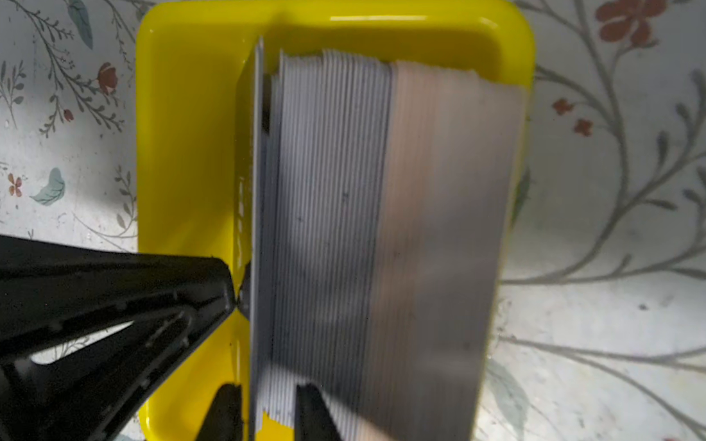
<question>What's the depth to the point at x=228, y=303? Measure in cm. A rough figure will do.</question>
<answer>Close to 12cm.</answer>
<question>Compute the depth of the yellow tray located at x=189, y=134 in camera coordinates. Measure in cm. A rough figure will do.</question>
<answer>Roughly 12cm.</answer>
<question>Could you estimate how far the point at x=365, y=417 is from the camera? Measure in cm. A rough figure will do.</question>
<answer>10cm, roughly.</answer>
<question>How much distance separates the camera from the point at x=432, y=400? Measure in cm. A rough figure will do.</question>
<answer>The camera is 10cm from the point at x=432, y=400.</answer>
